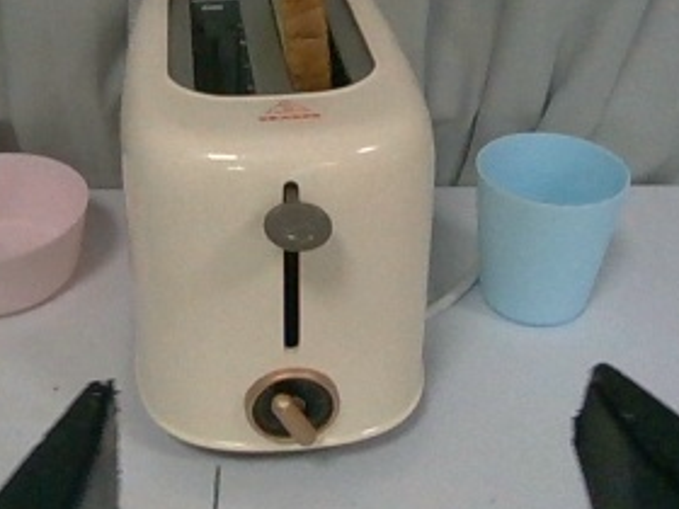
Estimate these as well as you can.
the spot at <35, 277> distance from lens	501 millimetres
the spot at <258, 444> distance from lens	412 millimetres
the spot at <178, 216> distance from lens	361 millimetres
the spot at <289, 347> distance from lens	390 millimetres
